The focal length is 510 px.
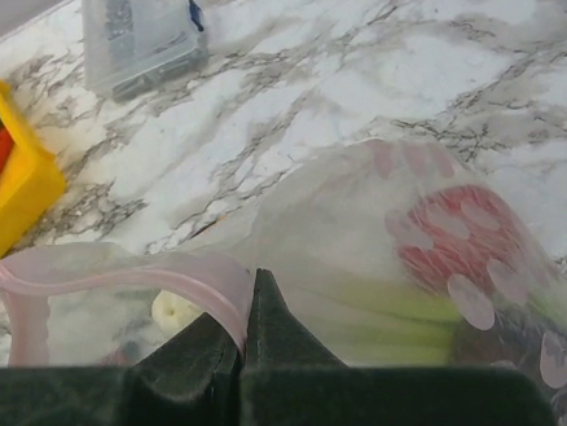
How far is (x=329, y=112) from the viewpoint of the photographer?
47.3cm

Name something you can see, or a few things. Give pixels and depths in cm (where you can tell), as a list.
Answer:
- pale celery stalk (376, 315)
- tray (36, 181): 52.7 cm
- red tomato (455, 240)

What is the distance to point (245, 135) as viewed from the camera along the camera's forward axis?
50.0 centimetres

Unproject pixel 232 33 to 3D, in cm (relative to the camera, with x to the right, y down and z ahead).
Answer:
(-5.5, -19.2, 54.3)

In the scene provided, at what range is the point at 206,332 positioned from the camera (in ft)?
0.321

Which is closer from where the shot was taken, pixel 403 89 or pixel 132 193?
pixel 403 89

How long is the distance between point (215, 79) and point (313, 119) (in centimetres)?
12.7

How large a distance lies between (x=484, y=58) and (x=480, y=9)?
49 mm

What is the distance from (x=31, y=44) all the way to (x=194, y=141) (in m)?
0.323

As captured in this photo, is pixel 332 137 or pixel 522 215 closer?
pixel 522 215

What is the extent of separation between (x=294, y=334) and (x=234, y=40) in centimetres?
49.1

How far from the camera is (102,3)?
0.582 metres

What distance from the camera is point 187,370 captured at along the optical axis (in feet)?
0.258

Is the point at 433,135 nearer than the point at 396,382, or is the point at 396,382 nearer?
the point at 396,382

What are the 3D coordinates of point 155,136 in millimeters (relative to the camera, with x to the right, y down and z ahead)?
(-137, -82, 542)

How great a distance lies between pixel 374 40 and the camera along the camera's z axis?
0.476 m

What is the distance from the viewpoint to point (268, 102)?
501 mm

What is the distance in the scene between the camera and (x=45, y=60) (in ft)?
2.127
